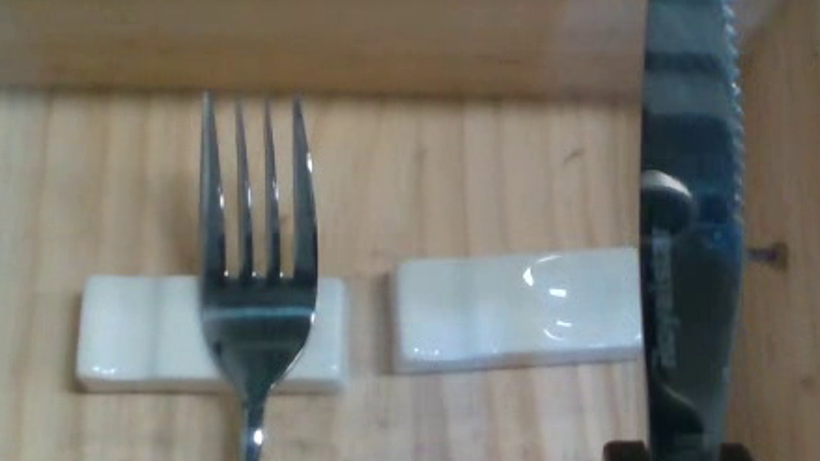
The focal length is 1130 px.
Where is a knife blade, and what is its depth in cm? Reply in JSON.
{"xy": [693, 153], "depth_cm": 17.1}
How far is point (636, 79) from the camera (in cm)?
34.9
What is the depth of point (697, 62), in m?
0.168
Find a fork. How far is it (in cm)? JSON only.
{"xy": [258, 303], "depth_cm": 31.6}
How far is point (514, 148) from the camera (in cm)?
35.7
